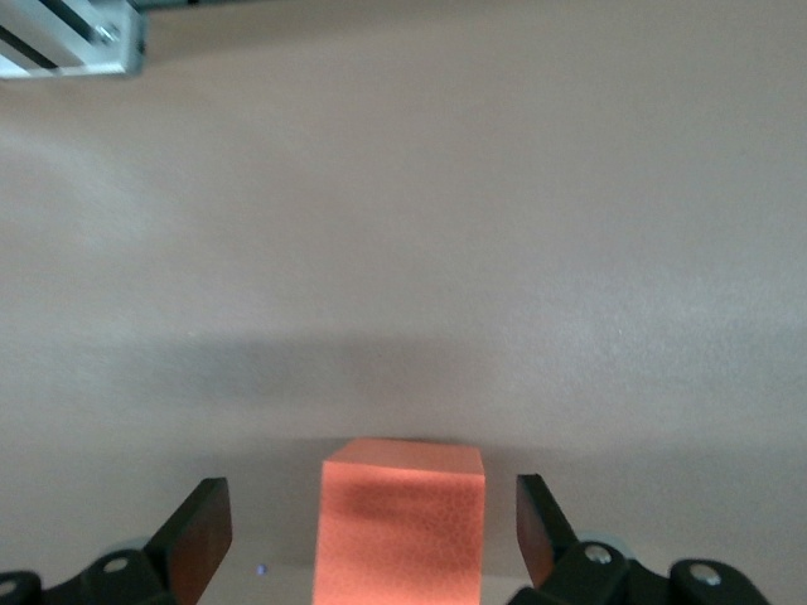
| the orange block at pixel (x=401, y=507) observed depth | 7 inches |
